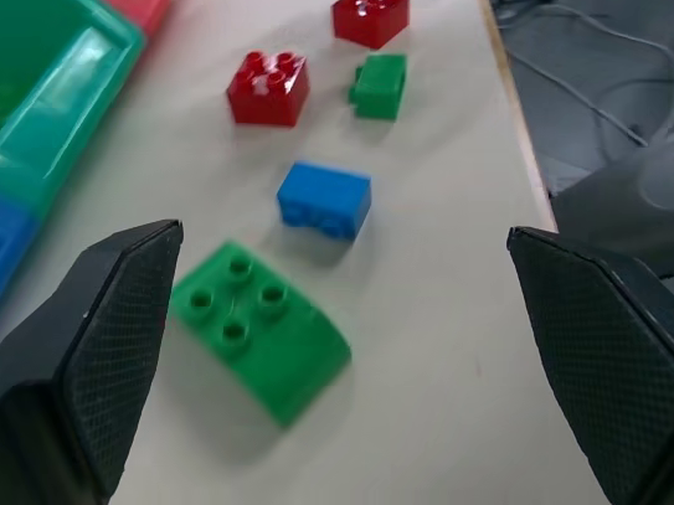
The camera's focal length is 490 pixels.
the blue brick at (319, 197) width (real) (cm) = 2.4
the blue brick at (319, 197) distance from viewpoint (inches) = 7.3
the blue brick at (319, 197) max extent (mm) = 35
